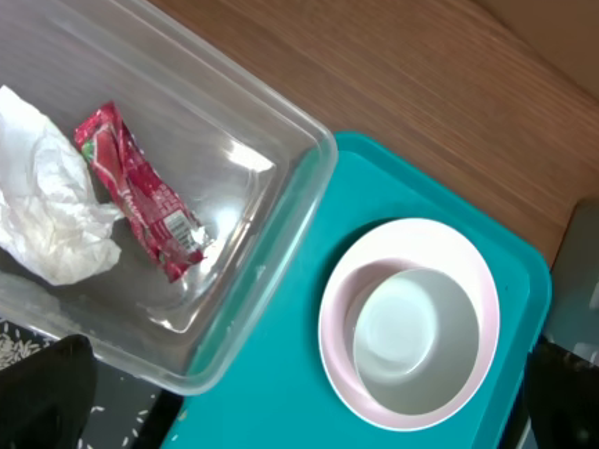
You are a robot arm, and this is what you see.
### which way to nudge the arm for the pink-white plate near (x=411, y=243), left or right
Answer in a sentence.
From the hand's current position, the pink-white plate near (x=411, y=243) is to the right.

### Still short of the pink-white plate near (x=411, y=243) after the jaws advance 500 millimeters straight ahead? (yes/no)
No

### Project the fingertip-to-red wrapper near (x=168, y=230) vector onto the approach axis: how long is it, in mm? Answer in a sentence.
The remaining forward travel before the fingers are even with the red wrapper near (x=168, y=230) is 208 millimeters.

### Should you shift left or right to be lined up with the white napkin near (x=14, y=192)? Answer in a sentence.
With the gripper as reference, the white napkin near (x=14, y=192) sits to the left.

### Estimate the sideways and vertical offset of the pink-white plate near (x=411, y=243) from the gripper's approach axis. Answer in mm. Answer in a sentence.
The sideways and vertical offset from the gripper's axis to the pink-white plate near (x=411, y=243) is 90 millimeters right and 145 millimeters down.

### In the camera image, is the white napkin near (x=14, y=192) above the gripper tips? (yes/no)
Yes.

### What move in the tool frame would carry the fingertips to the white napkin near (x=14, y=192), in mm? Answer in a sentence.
The fingertips will meet the white napkin near (x=14, y=192) after a gripper-frame move of 191 millimeters left, 48 millimeters down and 187 millimeters forward.

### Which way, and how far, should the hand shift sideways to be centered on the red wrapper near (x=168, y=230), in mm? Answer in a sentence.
The lateral move that lines the hand up with the red wrapper near (x=168, y=230) is 104 millimeters left.

